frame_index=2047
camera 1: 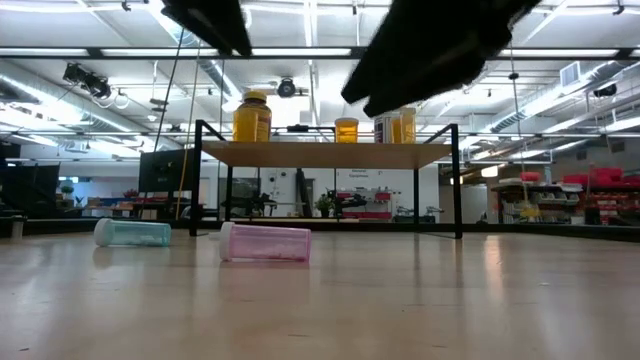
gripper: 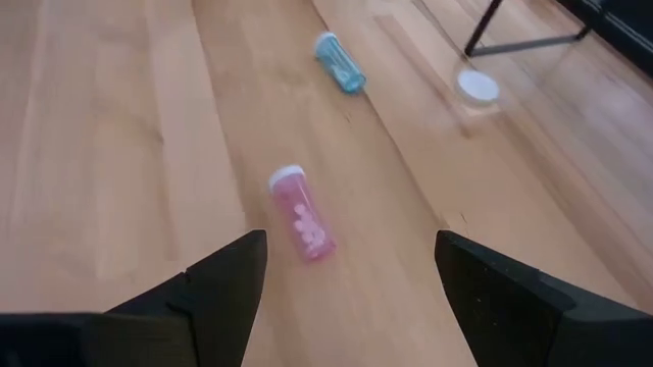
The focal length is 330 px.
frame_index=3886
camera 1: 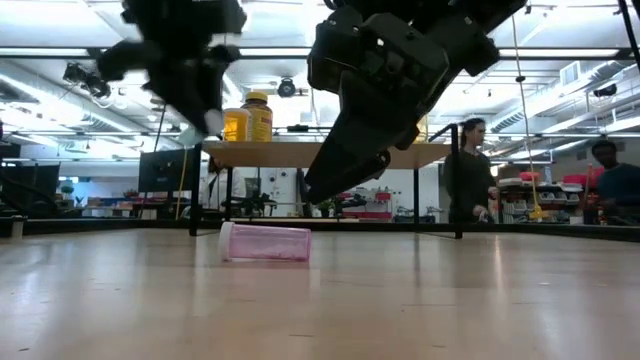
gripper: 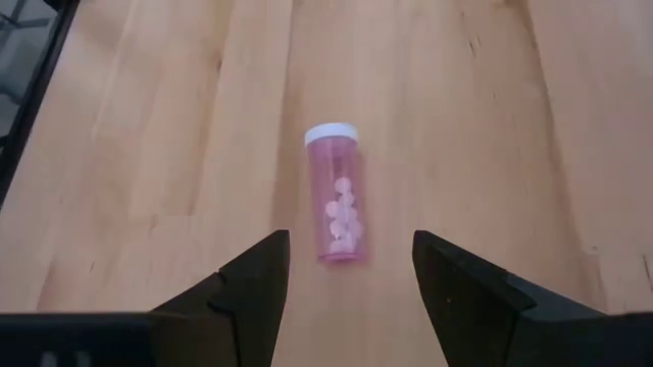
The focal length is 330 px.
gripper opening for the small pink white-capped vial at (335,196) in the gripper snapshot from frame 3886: 1.0 inches
